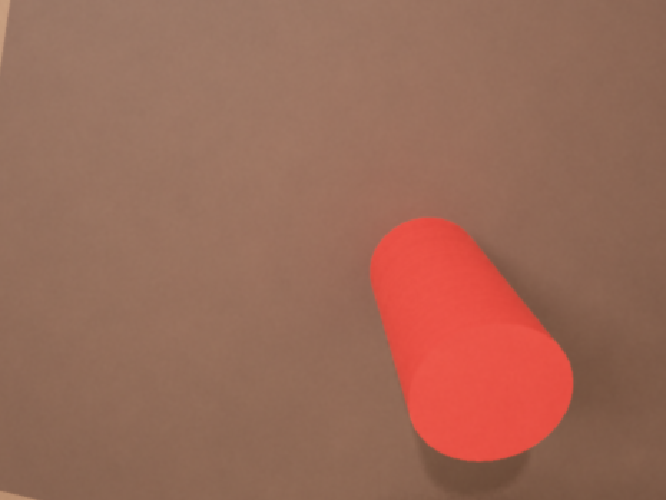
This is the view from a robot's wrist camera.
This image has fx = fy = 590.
Tell me how far it is between the cylinder at (466,344) and point (660,155). Give it in millimeters. -> 109 mm
What's the distance from my viewpoint to the cylinder at (466,344), in millimeters? -> 128 mm
From the camera's point of view, is point (467,360) or point (660,155) farther away? -> Point (660,155)
Tell me the distance from the viewpoint to point (136,176). Give it in millimeters. -> 182 mm
